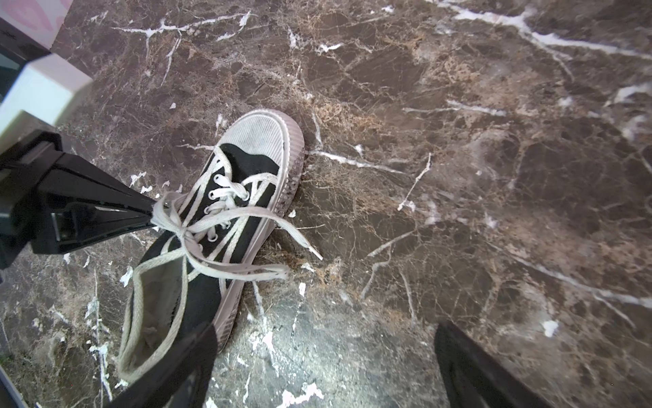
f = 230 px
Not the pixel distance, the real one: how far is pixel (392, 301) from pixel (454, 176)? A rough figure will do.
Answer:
approx 11 cm
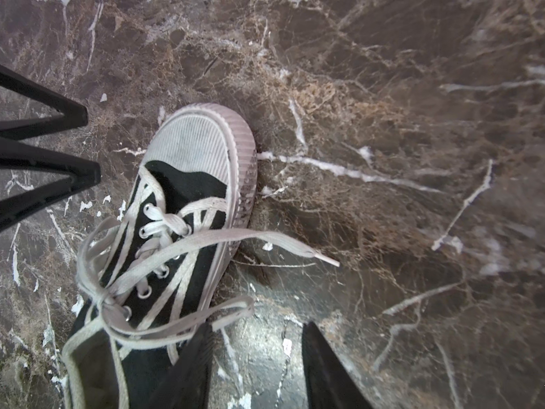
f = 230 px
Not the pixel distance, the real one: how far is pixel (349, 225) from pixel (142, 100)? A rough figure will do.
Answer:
approx 22 cm
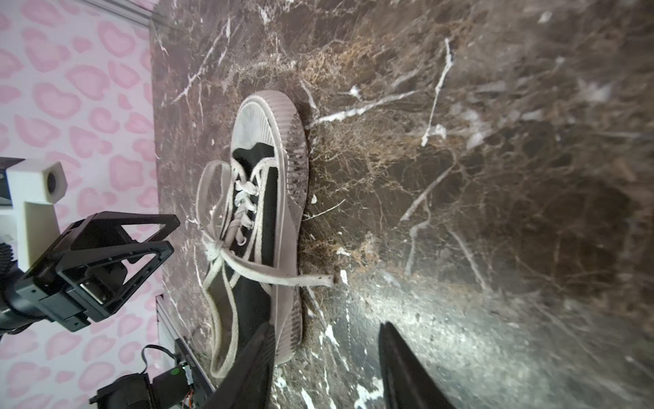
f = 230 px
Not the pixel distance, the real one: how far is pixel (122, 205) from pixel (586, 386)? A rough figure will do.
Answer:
approx 86 cm
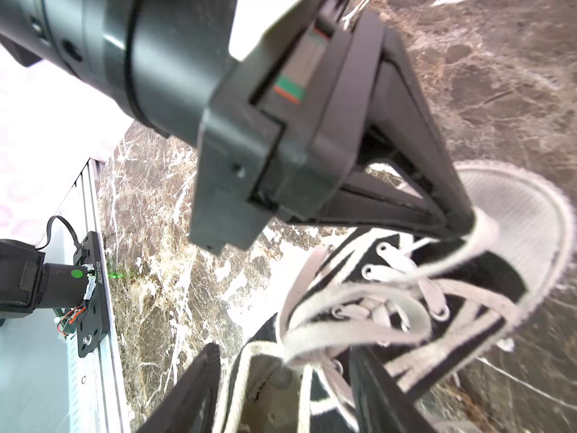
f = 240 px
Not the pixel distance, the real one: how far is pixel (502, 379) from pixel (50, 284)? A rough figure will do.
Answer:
approx 51 cm
